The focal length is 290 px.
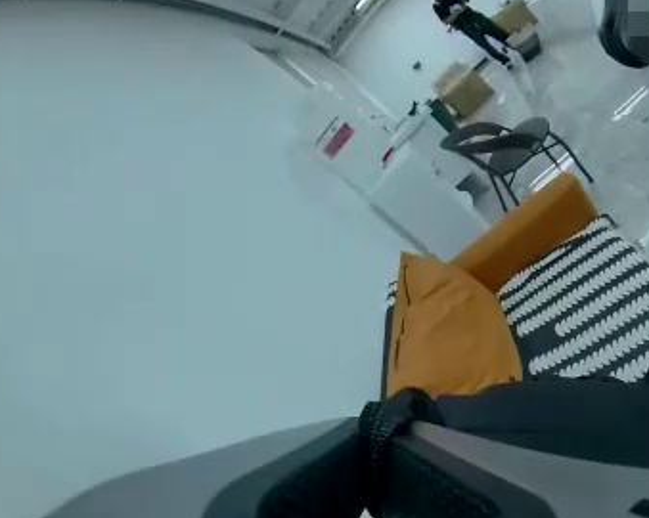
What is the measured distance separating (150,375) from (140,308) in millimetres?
132

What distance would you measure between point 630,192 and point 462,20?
14.991 ft

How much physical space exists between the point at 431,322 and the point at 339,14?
6528 mm

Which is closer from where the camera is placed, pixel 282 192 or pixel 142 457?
pixel 142 457

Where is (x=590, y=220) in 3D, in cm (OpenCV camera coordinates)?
(86.3, -14.4, 72.6)

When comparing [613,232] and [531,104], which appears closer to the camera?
[613,232]

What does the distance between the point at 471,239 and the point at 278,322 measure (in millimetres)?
1147

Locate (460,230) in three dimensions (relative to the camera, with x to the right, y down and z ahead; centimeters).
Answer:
(68.6, -15.5, 138.0)

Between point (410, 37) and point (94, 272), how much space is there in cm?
673.9

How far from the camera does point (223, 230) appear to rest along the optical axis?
2.540ft

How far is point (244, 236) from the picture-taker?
0.81 metres

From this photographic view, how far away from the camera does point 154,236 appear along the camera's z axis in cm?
63.2

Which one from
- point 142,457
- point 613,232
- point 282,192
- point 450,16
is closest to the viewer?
point 142,457

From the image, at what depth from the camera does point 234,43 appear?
2.19 m

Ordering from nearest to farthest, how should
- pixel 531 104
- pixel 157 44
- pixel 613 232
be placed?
pixel 613 232, pixel 157 44, pixel 531 104

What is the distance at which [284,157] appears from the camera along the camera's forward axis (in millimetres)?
1277

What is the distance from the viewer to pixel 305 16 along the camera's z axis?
4.23 meters

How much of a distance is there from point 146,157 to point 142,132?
0.424ft

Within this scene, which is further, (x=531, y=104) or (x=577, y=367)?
(x=531, y=104)

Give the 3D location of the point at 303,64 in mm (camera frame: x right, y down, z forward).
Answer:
(-382, -2945, 4035)

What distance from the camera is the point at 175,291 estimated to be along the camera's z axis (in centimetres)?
57.9

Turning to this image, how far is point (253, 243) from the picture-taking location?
812mm

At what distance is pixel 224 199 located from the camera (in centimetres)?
85.9
